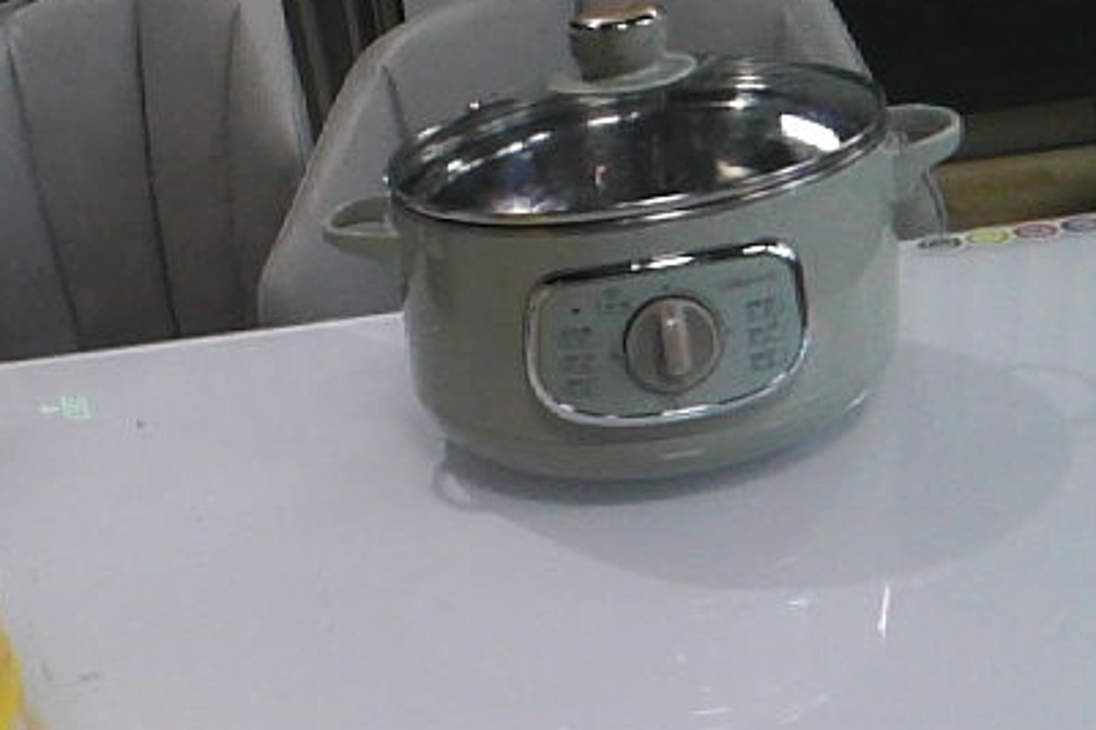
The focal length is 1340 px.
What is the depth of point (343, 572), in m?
0.626
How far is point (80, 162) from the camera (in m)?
1.570
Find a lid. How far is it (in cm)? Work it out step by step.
Location: (660, 135)
Edges: (437, 126), (882, 96)
Size in the image = √((882 - 437)² + (126 - 96)²) = 446 px
Physical size ≈ 21.7 cm
Depth = focal length · physical size / size in the image = 1340 · 21.7 / 446 = 65.2 cm
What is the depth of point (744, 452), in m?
0.613
